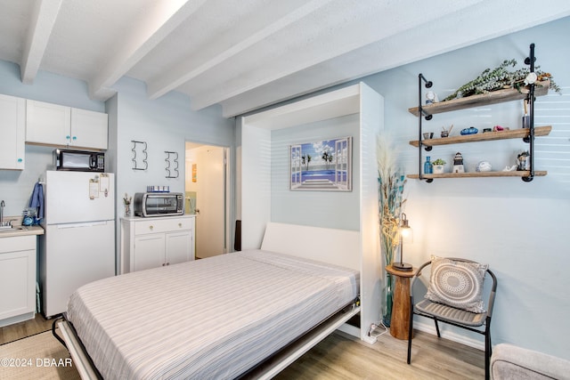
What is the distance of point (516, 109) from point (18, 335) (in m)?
4.73

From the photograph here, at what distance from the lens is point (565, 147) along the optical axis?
6.35 feet

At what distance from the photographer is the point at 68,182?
9.41 ft

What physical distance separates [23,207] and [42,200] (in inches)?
11.6

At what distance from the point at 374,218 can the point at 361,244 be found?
1.20 feet

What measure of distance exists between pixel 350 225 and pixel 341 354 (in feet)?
4.33

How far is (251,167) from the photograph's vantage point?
3.60 metres

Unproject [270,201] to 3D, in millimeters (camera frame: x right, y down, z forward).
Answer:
(-211, 167, 3855)

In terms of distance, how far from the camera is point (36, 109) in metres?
2.87

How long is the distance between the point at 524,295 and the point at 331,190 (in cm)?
191

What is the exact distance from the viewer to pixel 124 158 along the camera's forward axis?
3.31 metres

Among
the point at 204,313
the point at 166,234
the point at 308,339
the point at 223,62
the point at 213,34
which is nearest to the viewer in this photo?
the point at 204,313

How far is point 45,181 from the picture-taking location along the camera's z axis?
277 cm

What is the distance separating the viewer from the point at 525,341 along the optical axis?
2.08 meters

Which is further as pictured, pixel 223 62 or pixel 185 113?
pixel 185 113

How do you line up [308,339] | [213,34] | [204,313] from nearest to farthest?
[204,313], [308,339], [213,34]

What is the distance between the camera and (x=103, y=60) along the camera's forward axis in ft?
9.30

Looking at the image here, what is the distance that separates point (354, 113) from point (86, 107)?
10.9ft

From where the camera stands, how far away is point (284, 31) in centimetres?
229

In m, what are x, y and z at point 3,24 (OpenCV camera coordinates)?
(-2.38, -1.40, 2.26)

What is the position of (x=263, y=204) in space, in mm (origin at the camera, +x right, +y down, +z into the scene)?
(-306, 200, 3756)

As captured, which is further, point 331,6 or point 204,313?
point 331,6

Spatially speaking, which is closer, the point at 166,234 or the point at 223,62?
the point at 223,62
